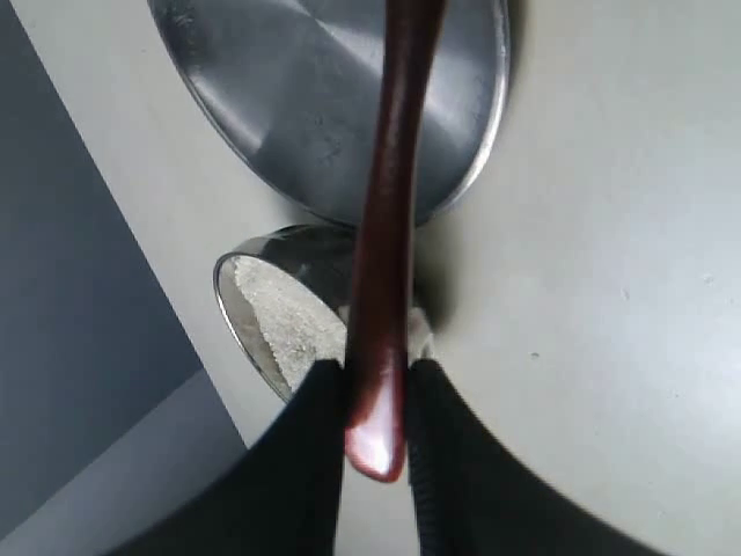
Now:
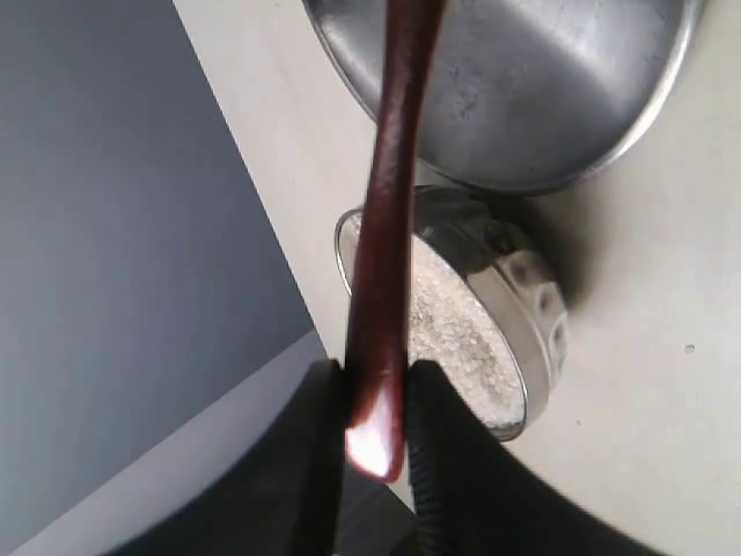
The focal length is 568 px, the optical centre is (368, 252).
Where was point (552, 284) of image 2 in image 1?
[418, 310]
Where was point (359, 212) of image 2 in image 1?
[236, 255]
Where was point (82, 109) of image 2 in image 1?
out of view
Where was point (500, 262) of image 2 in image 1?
hidden
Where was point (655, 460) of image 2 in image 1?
[519, 460]
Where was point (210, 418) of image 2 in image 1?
[88, 476]
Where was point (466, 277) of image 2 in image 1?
[337, 310]
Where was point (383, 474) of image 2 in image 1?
moved
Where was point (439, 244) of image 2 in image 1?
[312, 282]
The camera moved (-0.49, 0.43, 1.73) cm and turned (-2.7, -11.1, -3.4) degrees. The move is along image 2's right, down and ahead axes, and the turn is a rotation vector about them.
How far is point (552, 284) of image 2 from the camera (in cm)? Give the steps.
Match in image 1: (418, 310)
Lens distortion: small
With the camera's turn undone = (418, 310) rotated by (2.7, 11.1, 3.4) degrees = (529, 291)
Shift in x = 529 - 552 = -23 px
Pixels from centre = 529 - 368 = 161 px
Depth = (focal length * move right - pixels from centre * move ahead) / shift = (568 * (-0.49) - 161 * 1.73) / (-23) = (-278.32 - 278.53) / (-23) = -556.85 / (-23) = 24.2 cm
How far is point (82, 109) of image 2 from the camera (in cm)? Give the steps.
Match in image 1: out of view, so can't triangulate
Estimated depth: about 74.3 cm
